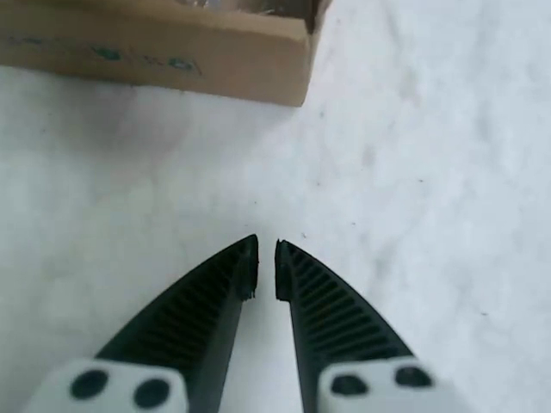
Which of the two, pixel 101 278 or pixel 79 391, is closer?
pixel 79 391

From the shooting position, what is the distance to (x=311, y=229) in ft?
0.530

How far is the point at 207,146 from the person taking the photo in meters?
0.168

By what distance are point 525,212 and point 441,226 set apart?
36 millimetres

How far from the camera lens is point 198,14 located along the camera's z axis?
103 millimetres

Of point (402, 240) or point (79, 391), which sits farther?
point (402, 240)

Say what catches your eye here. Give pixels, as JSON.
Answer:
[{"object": "box wall", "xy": [156, 52]}]

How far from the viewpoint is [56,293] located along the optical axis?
164mm

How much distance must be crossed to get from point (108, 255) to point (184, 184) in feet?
0.141

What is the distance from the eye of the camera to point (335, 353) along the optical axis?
88mm

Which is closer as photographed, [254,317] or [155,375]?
[155,375]

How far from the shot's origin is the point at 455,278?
0.158 metres

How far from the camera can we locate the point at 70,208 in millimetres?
168

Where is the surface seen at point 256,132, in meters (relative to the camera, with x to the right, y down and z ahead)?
(-0.006, -0.029, 0.167)

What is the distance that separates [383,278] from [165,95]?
0.394ft

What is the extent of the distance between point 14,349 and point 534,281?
21.3 centimetres

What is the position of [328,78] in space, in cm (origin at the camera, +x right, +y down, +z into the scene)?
(2.5, -5.3, 16.9)

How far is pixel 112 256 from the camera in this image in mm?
164
